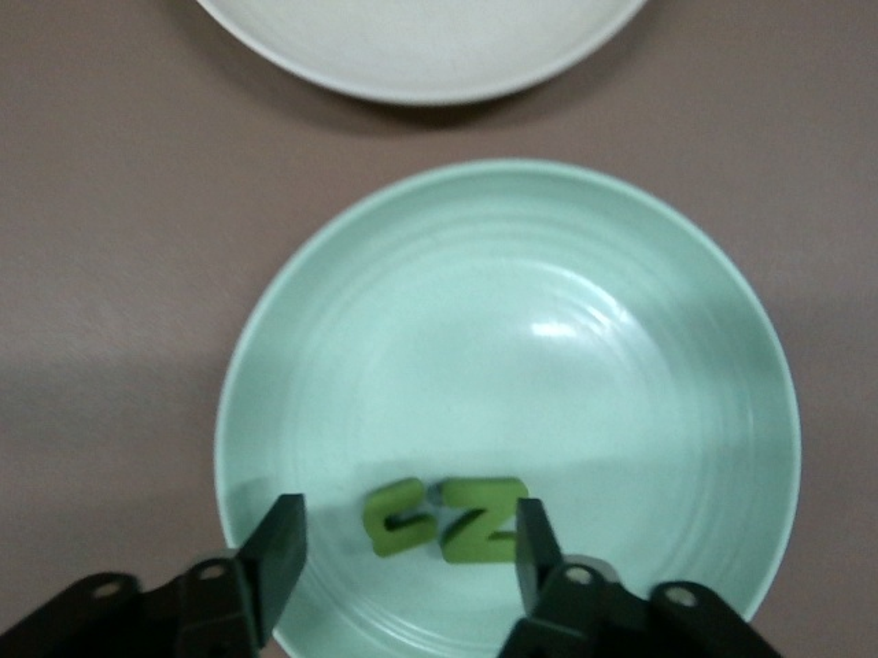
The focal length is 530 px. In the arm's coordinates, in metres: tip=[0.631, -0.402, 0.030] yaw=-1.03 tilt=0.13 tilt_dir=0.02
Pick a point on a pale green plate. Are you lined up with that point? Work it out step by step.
Pale green plate: pixel (659, 315)
Going straight down, the gripper lands at: (410, 509)
Gap right in the image ≈ 0.094 m
Gap up in the image ≈ 0.069 m
Image right, in the arm's axes = (cos(yaw), sin(yaw)) = (cos(-1.03), sin(-1.03)) = (0.515, -0.857)
Image up, in the arm's axes = (-sin(yaw), cos(yaw)) = (0.857, 0.515)
Move = gap right × image right + gap up × image up = 0.094 × (0.515, -0.857) + 0.069 × (0.857, 0.515) = (0.108, -0.045) m
Target = tip + move = (0.631, -0.402) + (0.108, -0.045) = (0.739, -0.447) m
Distance to move = √(0.108² + (-0.045)²) = 0.117 m
Lined up (within 0.02 m)? 0.117 ≥ 0.02, so no
